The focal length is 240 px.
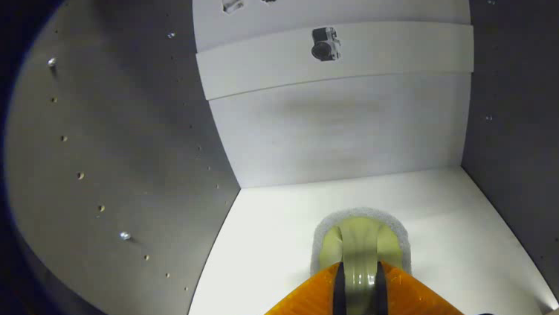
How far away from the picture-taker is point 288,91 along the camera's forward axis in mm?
280

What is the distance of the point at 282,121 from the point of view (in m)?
0.301

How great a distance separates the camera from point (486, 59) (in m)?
0.172

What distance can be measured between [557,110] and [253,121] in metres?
0.322

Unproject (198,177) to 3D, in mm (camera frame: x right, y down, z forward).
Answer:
(-98, 26, 279)

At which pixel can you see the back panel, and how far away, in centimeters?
[340,131], 29.2 centimeters

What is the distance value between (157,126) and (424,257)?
29.1 cm

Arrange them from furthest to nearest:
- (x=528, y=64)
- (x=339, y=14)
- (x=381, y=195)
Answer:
(x=381, y=195) > (x=339, y=14) > (x=528, y=64)

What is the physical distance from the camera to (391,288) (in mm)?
95

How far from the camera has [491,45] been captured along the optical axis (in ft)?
0.508

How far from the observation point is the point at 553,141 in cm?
9.6

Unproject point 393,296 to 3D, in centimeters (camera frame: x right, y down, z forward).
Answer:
(4.7, 7.5, 8.7)

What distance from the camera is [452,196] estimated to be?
0.230 meters

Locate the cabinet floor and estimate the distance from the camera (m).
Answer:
(459, 235), 0.181 m

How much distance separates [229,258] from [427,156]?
291 millimetres

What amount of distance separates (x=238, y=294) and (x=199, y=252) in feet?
0.228

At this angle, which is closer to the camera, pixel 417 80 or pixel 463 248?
pixel 463 248

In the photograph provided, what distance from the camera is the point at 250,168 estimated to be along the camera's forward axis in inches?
13.84

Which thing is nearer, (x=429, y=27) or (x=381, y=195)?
(x=429, y=27)
